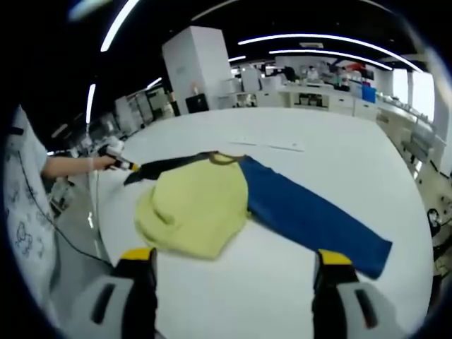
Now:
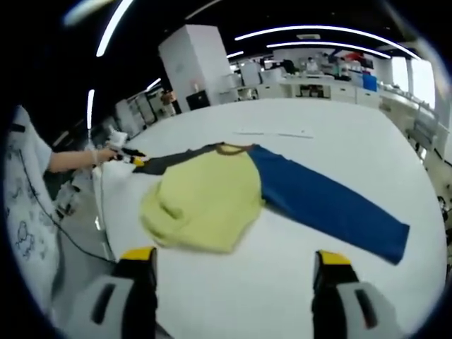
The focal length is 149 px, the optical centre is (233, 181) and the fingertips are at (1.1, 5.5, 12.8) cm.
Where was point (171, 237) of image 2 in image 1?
[163, 242]
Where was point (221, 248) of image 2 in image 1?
[208, 255]
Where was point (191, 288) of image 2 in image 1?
[180, 290]
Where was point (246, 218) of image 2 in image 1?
[232, 228]
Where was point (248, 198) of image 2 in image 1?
[235, 209]
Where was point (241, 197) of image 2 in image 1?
[229, 208]
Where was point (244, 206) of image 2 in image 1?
[231, 217]
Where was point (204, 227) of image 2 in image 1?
[193, 234]
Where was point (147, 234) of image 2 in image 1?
[141, 238]
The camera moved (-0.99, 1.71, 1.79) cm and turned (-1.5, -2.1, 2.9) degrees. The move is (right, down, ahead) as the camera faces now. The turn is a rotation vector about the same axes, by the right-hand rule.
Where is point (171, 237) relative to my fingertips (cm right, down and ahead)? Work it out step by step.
In image 1: (163, 242)
Lens distortion: too large to triangulate
Depth ≈ 25.1 cm
Right of the camera ≈ -11.6 cm
Down from the camera ≈ 10.6 cm
From the fingertips = (right, down, depth) − fingertips = (-11.6, 10.6, 25.1) − (1.1, 5.5, 12.8) = (-12.7, 5.1, 12.3) cm
Would closing now pinch that exact spot? no
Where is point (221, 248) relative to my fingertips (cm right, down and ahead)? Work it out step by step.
In image 1: (208, 255)
Lens distortion: small
Corrected for the turn = (208, 255) rotated by (1.5, 2.1, -2.9) degrees = (217, 251)
Shift in x = 217 − 221 = -4 px, too small to triangulate
Depth ≈ 21.9 cm
Right of the camera ≈ -1.8 cm
Down from the camera ≈ 10.6 cm
From the fingertips = (right, down, depth) − fingertips = (-1.8, 10.6, 21.9) − (1.1, 5.5, 12.8) = (-2.9, 5.1, 9.1) cm
Would closing now pinch that exact spot? no
